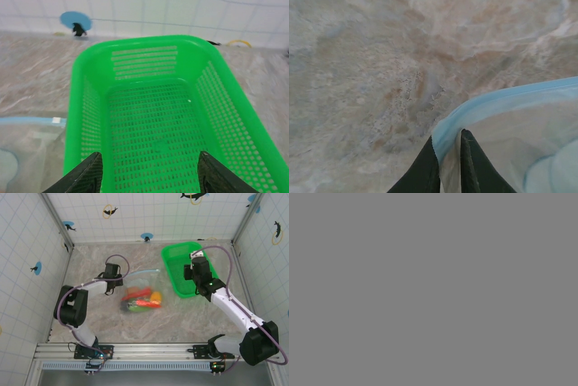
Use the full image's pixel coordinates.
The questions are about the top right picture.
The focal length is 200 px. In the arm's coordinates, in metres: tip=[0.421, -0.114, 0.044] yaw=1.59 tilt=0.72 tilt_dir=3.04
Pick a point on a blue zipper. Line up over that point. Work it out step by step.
Blue zipper: at (514, 98)
Going straight down, the gripper lands at: (446, 136)
Offset right in the image ≈ 0.050 m
Offset up in the image ≈ 0.025 m
Image right, in the arm's axes = (cos(yaw), sin(yaw)) = (cos(1.59), sin(1.59)) = (-0.019, 1.000)
Image up, in the arm's axes = (-sin(yaw), cos(yaw)) = (-1.000, -0.019)
Move = offset right * image right + offset up * image up = 0.050 * (-0.019, 1.000) + 0.025 * (-1.000, -0.019) = (-0.026, 0.050) m
New position = tip + move = (0.421, -0.114) + (-0.026, 0.050) = (0.395, -0.064) m
Distance to move = sqrt((-0.026)^2 + 0.050^2) = 0.056 m
Lined up before the move (within 0.02 m)? 0.056 >= 0.02, so no
